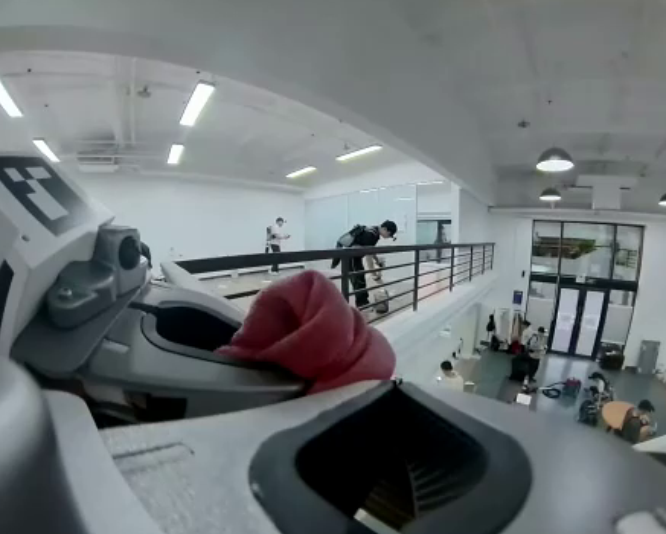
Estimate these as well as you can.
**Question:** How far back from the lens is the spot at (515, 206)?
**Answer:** 4.991 m, roughly.

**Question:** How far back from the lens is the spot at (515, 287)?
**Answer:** 5.418 m, roughly.

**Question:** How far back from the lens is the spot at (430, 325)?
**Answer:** 2.583 m, roughly.

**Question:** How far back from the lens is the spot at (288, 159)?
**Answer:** 6.862 m, roughly.

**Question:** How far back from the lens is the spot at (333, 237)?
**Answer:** 6.764 m, roughly.

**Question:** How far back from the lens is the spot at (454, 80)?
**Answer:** 2.547 m, roughly.

